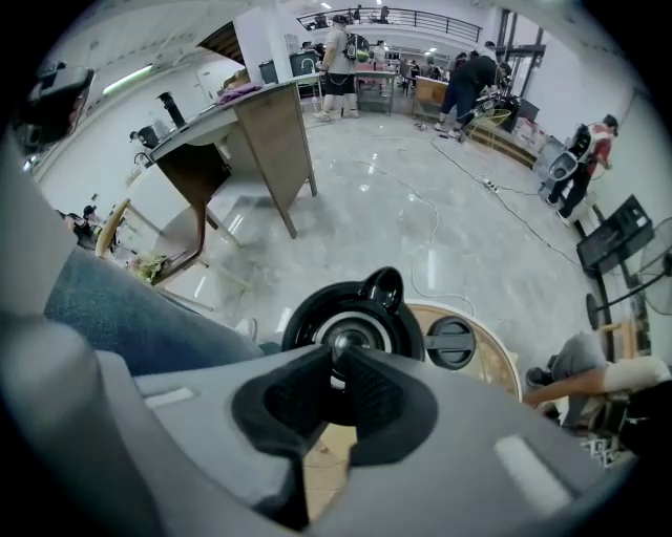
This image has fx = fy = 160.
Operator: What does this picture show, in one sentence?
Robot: A wide-angle view past a gripper's jaws shows a black spouted pot on a round surface, in a large bright room with people, tables and cables on a shiny floor.
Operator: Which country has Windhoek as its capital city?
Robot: Namibia
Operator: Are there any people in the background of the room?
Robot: Yes, several people can be seen in the background.
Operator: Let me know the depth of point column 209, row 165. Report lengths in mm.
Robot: Around 877 millimetres.
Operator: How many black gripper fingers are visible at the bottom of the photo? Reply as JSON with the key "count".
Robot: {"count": 2}
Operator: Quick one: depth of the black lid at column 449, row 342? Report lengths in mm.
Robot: Around 209 millimetres.
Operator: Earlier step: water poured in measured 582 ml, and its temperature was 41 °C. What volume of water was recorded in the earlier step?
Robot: 582 ml
